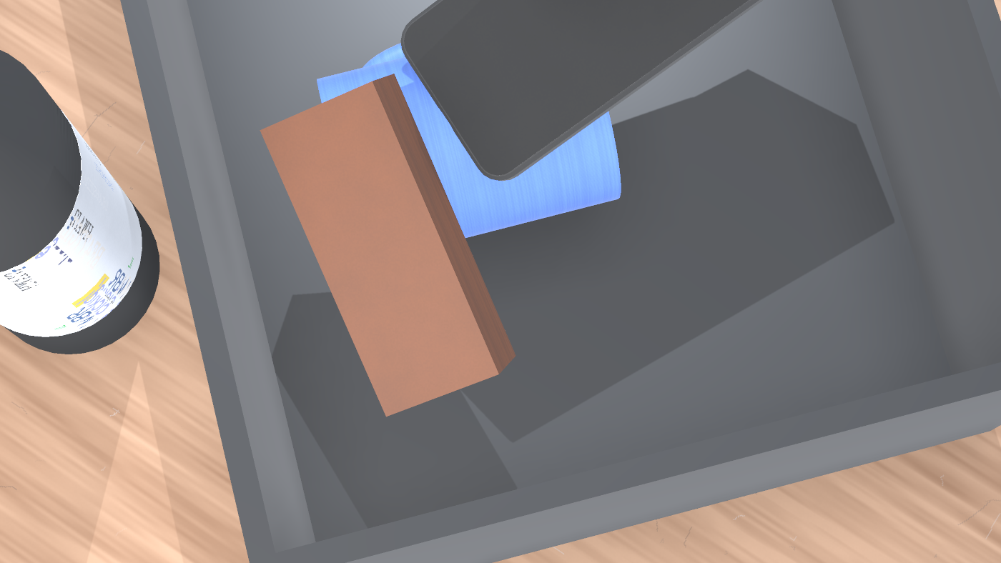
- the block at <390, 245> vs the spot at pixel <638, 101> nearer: block at <390, 245>
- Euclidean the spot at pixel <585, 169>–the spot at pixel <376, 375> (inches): 4.7
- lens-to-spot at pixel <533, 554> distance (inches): 30.6
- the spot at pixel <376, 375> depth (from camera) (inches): 27.9
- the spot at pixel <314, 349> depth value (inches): 31.3
